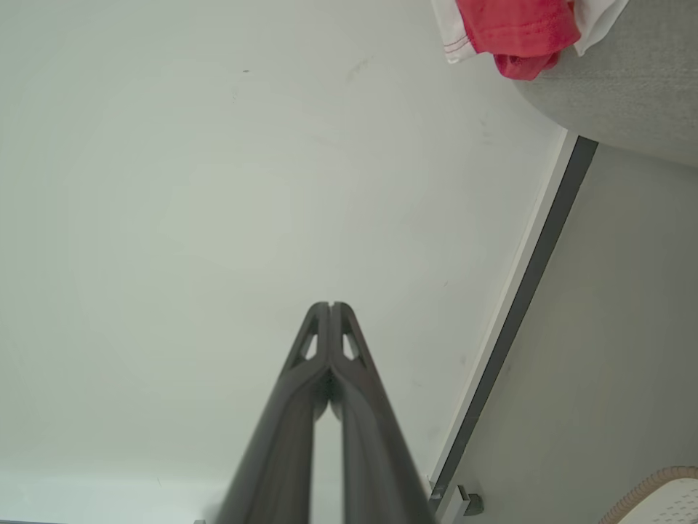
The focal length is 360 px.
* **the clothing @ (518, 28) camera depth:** 0.213 metres.
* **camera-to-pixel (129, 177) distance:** 0.575 metres.
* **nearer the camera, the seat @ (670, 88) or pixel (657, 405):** The seat @ (670, 88).
